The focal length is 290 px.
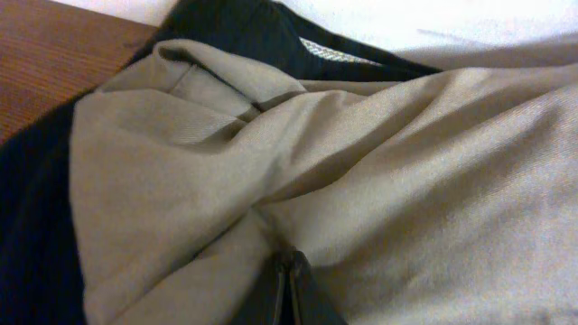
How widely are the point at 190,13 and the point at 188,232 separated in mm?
138

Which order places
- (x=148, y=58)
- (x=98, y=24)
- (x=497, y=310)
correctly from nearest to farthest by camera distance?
(x=497, y=310)
(x=148, y=58)
(x=98, y=24)

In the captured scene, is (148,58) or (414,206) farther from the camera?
(148,58)

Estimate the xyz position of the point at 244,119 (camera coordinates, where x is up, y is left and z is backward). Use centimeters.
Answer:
(2.6, 2.7, -17.2)

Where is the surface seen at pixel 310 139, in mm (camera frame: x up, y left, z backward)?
(13, -11, -161)

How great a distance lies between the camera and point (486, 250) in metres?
0.133

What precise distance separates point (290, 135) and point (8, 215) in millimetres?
145

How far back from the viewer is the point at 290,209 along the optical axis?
0.137 meters

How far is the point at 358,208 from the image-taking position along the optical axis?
0.138 metres

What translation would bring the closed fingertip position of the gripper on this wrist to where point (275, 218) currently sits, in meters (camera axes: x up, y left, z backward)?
(0.008, 0.006, -0.041)

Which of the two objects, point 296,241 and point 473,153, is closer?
point 296,241

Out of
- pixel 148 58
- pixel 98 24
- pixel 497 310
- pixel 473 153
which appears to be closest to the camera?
pixel 497 310

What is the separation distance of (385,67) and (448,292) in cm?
13.5

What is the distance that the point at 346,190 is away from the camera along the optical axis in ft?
0.460

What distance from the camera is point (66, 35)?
0.198 m

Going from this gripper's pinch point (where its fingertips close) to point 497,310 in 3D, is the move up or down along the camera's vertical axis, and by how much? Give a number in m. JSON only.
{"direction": "down", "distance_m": 0.030}

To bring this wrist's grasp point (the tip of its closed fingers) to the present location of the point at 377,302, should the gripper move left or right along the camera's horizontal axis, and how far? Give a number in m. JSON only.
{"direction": "right", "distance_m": 0.037}

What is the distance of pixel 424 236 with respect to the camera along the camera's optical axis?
13.5cm

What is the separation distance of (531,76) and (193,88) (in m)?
0.199

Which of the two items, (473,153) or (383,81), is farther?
(383,81)

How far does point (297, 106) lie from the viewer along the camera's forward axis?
0.166 m

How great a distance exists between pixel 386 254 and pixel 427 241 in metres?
0.020

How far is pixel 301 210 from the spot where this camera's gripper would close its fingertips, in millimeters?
43

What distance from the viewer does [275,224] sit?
0.134m

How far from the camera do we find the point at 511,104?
0.169m

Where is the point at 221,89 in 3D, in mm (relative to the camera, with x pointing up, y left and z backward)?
(44, 42, -177)

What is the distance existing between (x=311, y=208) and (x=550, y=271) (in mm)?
112
